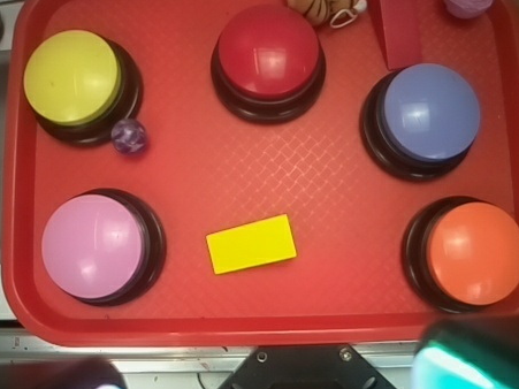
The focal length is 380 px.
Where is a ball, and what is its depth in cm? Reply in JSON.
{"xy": [130, 136], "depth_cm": 25.9}
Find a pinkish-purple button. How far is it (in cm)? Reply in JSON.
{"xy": [96, 246], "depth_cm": 24.9}
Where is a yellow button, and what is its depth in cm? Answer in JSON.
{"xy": [70, 77], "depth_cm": 25.1}
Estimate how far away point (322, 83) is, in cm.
28.1
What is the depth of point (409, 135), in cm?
26.0
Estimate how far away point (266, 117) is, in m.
0.280
